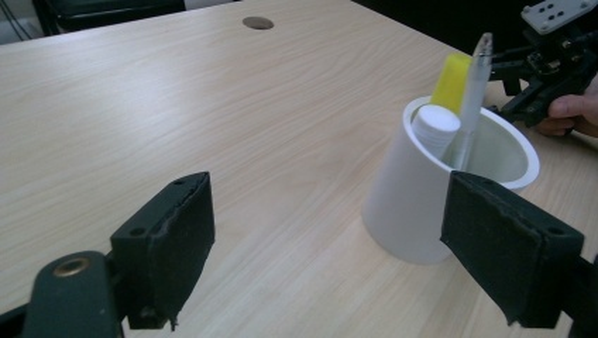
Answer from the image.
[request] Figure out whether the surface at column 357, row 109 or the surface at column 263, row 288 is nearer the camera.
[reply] the surface at column 263, row 288
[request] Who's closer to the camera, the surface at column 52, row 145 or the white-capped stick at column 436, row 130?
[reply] the white-capped stick at column 436, row 130
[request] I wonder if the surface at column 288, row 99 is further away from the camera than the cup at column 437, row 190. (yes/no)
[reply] yes
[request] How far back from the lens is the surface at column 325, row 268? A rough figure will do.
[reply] roughly 22 cm
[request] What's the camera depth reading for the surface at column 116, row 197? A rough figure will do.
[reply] roughly 24 cm
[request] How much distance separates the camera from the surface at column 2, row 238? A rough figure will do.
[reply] roughly 20 cm
